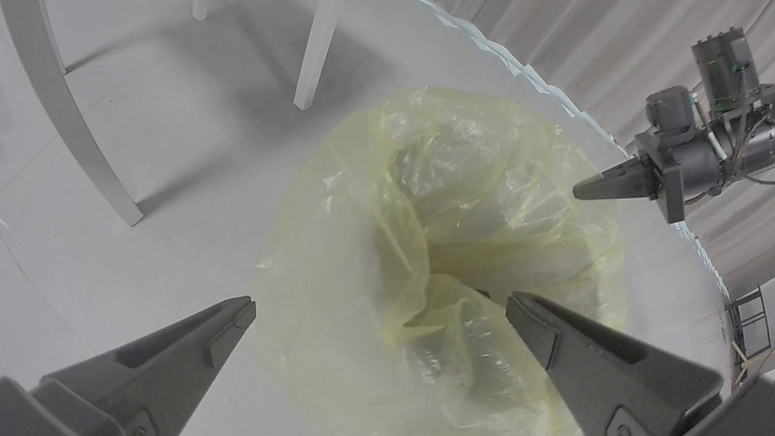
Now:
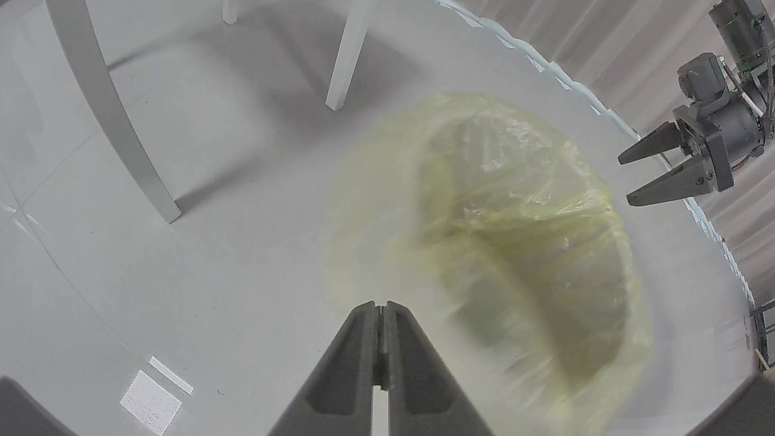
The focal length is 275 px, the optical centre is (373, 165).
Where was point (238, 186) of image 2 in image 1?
[201, 187]
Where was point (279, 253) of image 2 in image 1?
[242, 256]
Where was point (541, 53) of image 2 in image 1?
[516, 56]
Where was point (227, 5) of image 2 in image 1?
[196, 2]
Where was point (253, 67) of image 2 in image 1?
[221, 65]
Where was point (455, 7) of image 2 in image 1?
[431, 8]
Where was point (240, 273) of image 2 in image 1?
[202, 278]
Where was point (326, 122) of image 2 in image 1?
[294, 121]
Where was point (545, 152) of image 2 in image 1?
[508, 156]
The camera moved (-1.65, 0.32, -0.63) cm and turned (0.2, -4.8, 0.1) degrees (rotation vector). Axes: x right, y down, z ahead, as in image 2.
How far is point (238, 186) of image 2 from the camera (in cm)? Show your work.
Same point in image 1: (201, 187)
Lens distortion: too large to triangulate
Estimated depth ~ 36.9 cm
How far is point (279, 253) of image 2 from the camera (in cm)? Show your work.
Same point in image 1: (242, 256)
Lens distortion: too large to triangulate
Estimated depth ~ 33.8 cm
